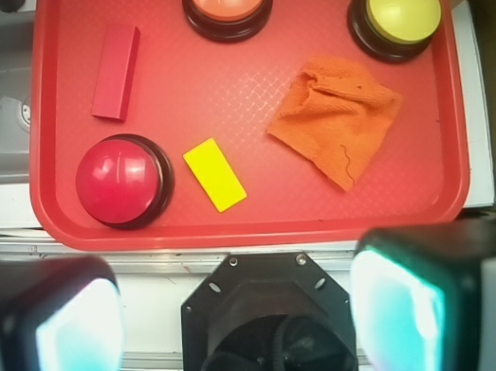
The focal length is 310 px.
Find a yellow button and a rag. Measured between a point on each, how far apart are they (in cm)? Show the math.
Yellow button: pixel (394, 9), depth ≈ 28.7 cm
Rag: pixel (337, 118), depth ≈ 28.3 cm
Difference across the image ≈ 12.1 cm
Depth difference = 28.7 − 28.3 = 0.4 cm
Straight-line distance = √(difference across the image² + depth difference²) = √(12.1² + 0.4²) = 12.1 cm
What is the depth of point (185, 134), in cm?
30.9
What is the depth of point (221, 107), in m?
0.31
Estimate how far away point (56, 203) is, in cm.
30.7
